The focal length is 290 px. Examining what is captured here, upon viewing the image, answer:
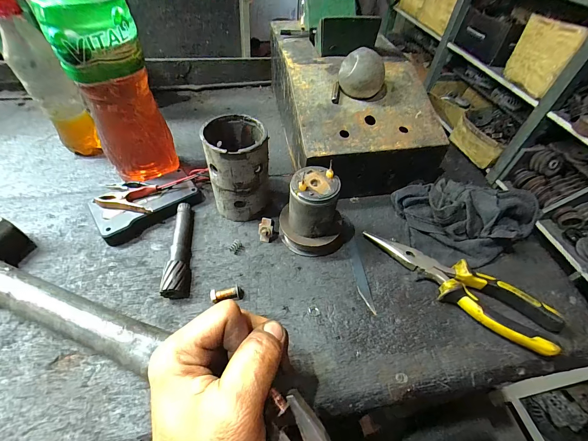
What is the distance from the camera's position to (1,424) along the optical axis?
220 mm

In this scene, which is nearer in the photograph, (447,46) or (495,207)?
(495,207)

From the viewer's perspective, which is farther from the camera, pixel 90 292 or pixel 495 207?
pixel 495 207

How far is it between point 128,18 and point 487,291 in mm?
453

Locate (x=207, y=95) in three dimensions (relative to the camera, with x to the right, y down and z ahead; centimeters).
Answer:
(-17.3, -25.0, 57.3)

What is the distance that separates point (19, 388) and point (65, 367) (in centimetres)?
3.3

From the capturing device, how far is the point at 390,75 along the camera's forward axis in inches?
15.54

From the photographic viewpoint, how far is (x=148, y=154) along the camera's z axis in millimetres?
361

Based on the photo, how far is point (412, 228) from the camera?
354 mm

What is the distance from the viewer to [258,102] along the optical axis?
0.565 m

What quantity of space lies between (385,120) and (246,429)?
346mm

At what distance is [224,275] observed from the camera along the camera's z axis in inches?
12.26

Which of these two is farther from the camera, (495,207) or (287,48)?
(287,48)

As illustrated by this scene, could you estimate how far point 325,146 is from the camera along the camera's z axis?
33.4 cm

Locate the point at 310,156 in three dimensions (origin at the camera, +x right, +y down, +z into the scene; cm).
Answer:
(1.9, -7.3, 32.8)

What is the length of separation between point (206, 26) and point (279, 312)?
564 millimetres

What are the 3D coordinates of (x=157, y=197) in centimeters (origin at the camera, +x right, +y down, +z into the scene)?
(-16.8, -2.9, 35.4)

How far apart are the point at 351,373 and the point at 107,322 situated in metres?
0.213

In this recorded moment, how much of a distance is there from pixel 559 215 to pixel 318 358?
3.922 ft

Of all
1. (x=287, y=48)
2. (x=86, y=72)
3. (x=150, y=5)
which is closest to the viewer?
(x=86, y=72)

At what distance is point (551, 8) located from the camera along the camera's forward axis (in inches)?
37.56

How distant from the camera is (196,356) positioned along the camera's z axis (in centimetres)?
17.0

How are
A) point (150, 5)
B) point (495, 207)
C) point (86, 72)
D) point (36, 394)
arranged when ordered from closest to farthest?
point (36, 394) → point (86, 72) → point (495, 207) → point (150, 5)
